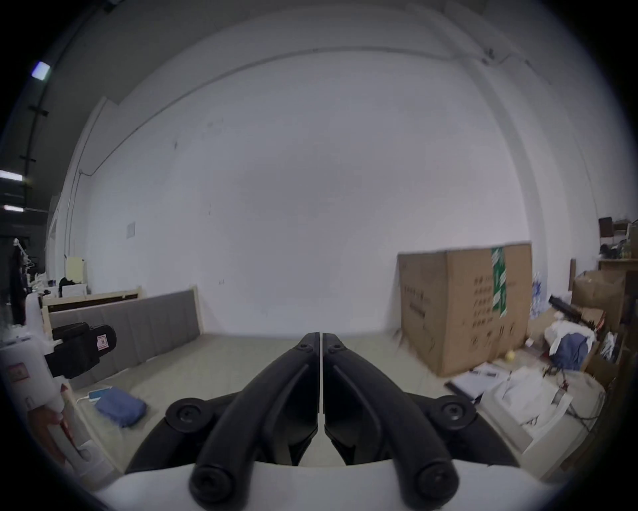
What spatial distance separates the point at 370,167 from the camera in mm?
1190

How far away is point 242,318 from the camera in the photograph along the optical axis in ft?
4.157

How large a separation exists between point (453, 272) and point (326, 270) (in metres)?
0.786

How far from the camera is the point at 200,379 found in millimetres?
629

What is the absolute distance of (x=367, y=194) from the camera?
1192mm

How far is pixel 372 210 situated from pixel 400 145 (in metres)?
0.575

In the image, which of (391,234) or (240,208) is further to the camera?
(240,208)

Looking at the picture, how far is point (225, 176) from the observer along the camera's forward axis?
1306 millimetres

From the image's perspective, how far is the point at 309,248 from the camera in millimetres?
1227

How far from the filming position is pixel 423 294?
767 millimetres

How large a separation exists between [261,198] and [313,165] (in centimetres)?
43.6

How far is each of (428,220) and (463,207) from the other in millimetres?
346

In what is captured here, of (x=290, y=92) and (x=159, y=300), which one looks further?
(x=290, y=92)

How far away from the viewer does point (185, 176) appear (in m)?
1.356

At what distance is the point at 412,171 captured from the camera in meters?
1.158

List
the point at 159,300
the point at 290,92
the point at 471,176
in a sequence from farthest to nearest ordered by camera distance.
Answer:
the point at 290,92 > the point at 471,176 > the point at 159,300

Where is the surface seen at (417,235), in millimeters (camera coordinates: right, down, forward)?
(664, -138, 1153)

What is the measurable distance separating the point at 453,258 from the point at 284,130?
1.417 meters

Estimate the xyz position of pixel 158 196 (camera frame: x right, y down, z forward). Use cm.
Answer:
(-161.0, -59.4, 139.2)

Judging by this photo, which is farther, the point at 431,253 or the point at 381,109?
the point at 381,109

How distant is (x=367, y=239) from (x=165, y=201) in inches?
72.36

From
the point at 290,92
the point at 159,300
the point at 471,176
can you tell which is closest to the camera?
the point at 159,300

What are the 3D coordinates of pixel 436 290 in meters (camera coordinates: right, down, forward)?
(0.456, 0.133, 0.638)
